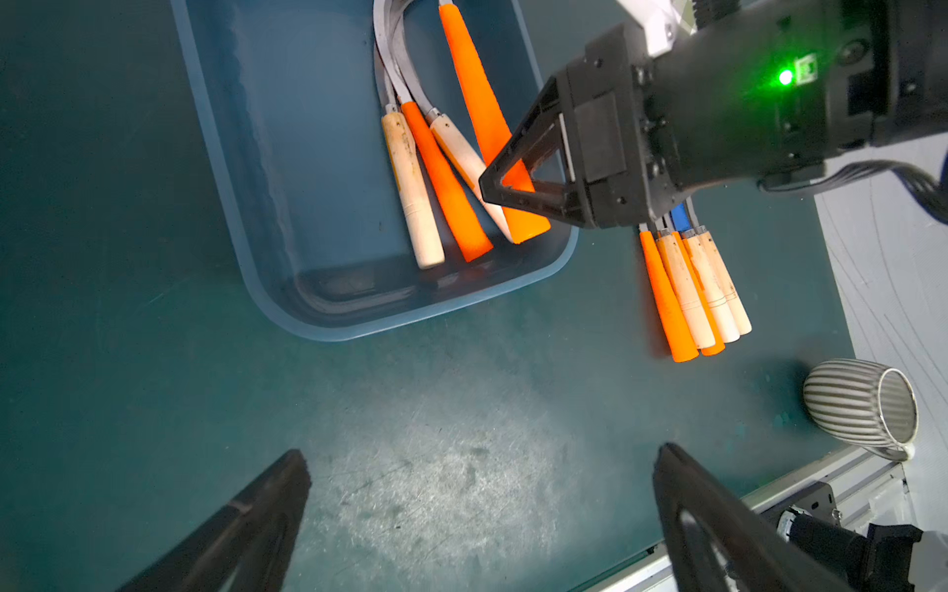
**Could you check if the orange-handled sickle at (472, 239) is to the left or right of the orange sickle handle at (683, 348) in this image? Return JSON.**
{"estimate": "left"}

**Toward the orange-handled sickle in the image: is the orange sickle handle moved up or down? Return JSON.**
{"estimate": "up"}

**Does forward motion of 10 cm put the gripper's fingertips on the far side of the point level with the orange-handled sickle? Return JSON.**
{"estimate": false}

